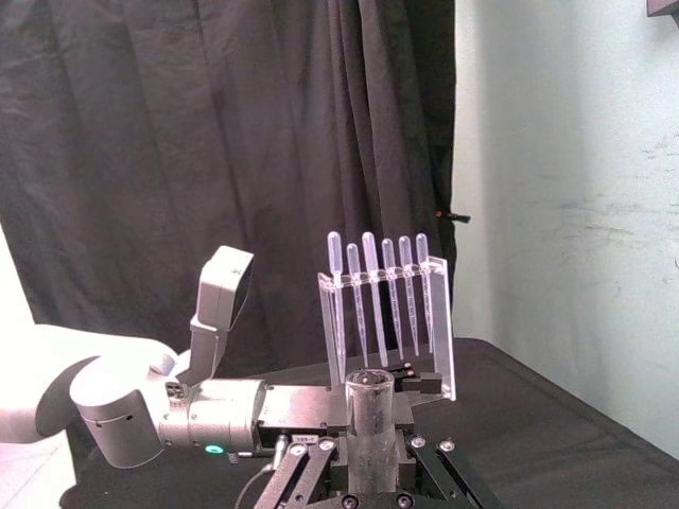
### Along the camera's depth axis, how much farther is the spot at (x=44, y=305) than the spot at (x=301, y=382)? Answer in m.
0.554 m

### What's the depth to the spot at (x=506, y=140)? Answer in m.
1.017 m

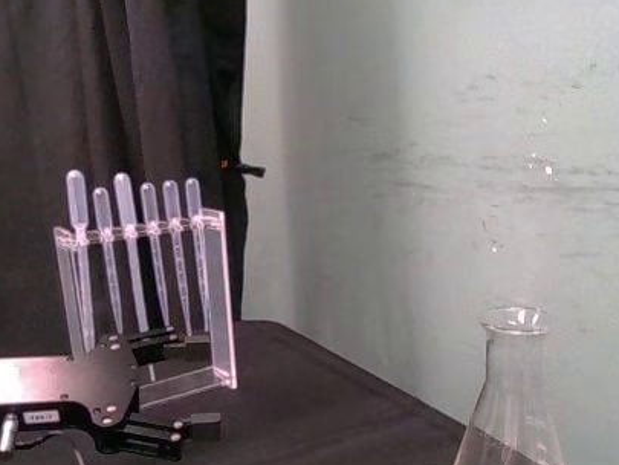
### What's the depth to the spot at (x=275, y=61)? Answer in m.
1.273 m

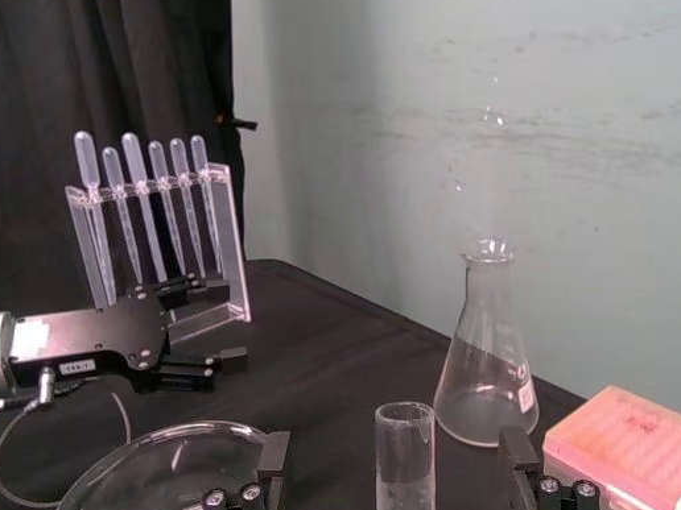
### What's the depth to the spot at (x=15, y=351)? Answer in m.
0.336 m

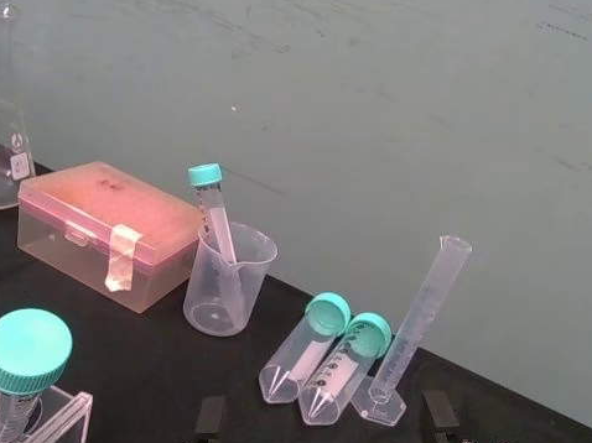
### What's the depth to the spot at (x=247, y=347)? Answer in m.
0.338 m

